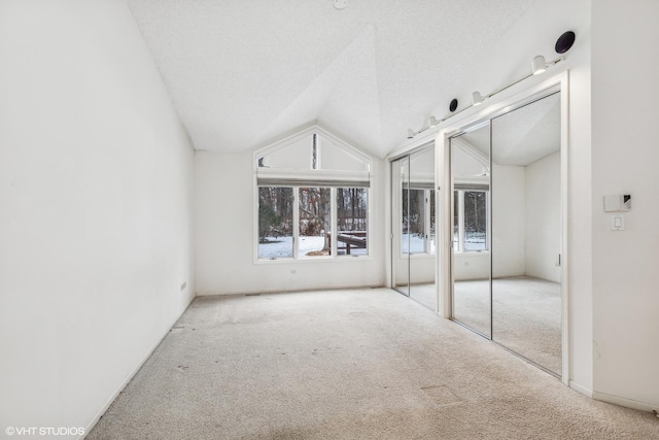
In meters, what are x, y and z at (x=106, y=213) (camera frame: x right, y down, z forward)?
(-1.53, -0.04, 2.21)

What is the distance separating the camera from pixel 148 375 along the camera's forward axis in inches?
106

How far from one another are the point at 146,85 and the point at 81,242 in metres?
1.80

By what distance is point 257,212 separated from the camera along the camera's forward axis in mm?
5625

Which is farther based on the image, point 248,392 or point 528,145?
point 528,145

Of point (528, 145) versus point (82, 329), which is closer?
point (82, 329)

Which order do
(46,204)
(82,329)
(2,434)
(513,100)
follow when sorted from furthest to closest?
1. (513,100)
2. (82,329)
3. (46,204)
4. (2,434)

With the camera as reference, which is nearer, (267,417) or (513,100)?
(267,417)

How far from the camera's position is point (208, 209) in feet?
17.6

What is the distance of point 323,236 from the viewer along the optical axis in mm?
5938

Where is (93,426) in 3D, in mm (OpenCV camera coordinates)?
(-1489, 1298, 2029)

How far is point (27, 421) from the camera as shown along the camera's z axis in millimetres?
1464

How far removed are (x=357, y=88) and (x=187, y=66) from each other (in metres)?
2.07

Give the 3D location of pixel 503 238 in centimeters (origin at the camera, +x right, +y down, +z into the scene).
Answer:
(186, 20, 344)

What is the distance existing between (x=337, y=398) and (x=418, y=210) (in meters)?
3.38

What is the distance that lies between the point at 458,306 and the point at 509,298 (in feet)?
2.57

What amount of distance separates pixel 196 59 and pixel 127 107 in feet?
3.26

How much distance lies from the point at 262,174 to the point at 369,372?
384cm

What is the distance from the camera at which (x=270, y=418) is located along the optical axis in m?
2.10

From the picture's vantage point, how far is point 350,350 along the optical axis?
3182mm

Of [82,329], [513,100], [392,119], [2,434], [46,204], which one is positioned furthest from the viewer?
[392,119]

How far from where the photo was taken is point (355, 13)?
9.63ft

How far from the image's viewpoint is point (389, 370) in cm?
277
